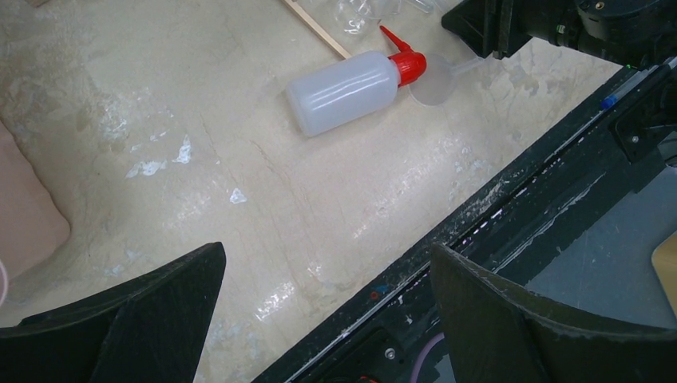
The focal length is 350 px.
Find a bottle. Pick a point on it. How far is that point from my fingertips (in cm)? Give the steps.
Where the fingertips would meet: at (325, 250), depth ≈ 14.8 cm
Bottle: at (349, 89), depth ≈ 33.6 cm
Ahead = object depth - fingertip depth = 33.6 - 14.8 = 18.8 cm
Right of the fingertips ≈ 1.3 cm
Down from the fingertips ≈ -12.5 cm
Distance = sqrt(ahead^2 + right^2 + down^2) = sqrt(18.8^2 + 1.3^2 + (-12.5)^2) = 22.6 cm
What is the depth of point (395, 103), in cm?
40.3
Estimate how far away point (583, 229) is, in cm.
47.9
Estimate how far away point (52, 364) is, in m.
0.060
